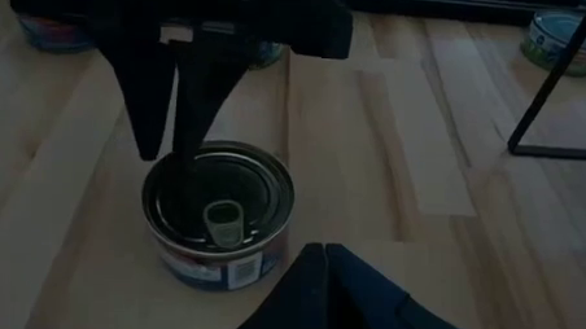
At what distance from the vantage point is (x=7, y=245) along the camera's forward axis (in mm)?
245

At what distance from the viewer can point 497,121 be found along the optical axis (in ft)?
1.25

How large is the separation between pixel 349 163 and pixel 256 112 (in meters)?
0.09

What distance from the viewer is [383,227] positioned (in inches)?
11.16

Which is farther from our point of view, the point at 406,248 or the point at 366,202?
the point at 366,202

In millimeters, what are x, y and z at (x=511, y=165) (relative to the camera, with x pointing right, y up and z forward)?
(175, -1, 341)

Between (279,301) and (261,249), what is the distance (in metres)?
0.15

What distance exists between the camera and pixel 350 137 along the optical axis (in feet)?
1.13

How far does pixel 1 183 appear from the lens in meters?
0.28

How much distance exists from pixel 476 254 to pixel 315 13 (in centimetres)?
18.8

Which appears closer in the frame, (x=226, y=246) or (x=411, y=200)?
(x=226, y=246)

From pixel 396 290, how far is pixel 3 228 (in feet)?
0.87

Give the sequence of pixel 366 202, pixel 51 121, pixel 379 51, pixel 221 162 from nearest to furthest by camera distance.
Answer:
pixel 221 162
pixel 366 202
pixel 51 121
pixel 379 51

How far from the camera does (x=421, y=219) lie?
11.48 inches

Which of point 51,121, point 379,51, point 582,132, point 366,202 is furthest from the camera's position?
point 379,51

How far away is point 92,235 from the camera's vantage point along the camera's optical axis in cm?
25.7

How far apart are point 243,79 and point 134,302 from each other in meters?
0.23

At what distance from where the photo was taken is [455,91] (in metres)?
0.41

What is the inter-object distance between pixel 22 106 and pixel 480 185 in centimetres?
36.6

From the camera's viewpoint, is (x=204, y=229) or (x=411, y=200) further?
(x=411, y=200)

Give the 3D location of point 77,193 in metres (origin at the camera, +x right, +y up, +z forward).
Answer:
(-0.145, -0.020, 0.278)

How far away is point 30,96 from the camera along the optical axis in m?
0.35

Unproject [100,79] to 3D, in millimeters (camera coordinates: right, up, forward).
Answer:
(-170, 75, 372)
